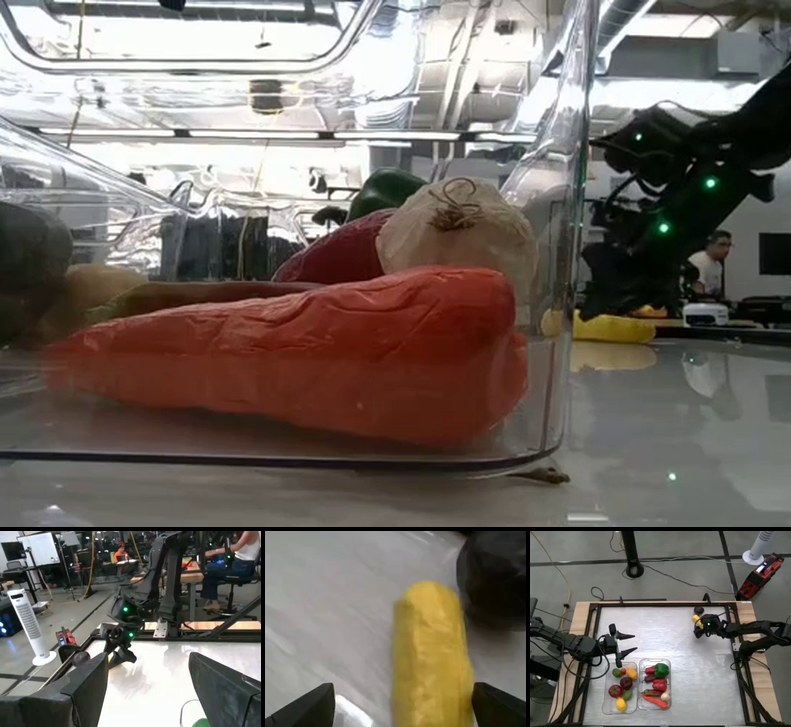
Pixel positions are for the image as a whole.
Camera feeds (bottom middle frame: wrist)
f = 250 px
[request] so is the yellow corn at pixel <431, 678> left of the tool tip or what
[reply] No
